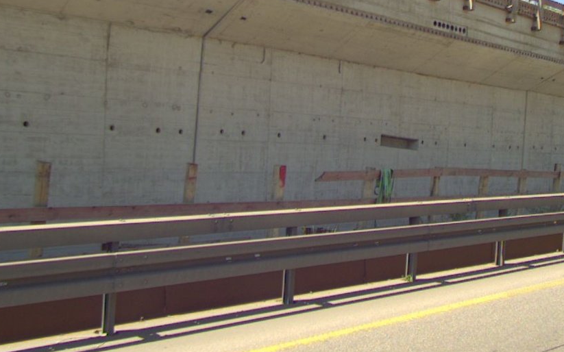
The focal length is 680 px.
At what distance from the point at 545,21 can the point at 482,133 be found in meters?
2.81

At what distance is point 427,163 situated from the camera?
14439mm

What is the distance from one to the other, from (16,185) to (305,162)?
16.8ft

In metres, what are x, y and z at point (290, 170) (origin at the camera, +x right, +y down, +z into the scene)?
(0.15, -0.09, 11.89)

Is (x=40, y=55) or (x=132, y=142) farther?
(x=132, y=142)

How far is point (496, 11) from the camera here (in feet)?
46.0

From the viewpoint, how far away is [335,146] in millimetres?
12595

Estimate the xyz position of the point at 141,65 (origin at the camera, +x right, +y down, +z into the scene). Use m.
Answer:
(-2.03, -1.55, 9.84)

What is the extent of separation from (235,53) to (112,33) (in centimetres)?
212

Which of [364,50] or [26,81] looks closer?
[26,81]

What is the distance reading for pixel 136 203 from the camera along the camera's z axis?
9931 mm

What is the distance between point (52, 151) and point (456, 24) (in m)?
8.04

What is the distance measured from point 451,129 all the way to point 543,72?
3216 mm

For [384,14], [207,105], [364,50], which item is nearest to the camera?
[207,105]

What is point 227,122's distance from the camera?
429 inches

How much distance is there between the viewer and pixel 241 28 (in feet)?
34.9

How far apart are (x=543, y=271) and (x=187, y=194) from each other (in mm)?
5202

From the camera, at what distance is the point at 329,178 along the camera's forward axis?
33.6ft

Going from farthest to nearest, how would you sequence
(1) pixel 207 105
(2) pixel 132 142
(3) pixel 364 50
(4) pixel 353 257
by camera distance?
(3) pixel 364 50 > (1) pixel 207 105 > (2) pixel 132 142 > (4) pixel 353 257

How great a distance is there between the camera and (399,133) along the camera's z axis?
13.8m

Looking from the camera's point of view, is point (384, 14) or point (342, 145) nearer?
point (384, 14)

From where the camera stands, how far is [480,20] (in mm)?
13660

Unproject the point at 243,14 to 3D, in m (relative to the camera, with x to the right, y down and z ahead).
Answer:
(-0.57, -2.37, 10.24)
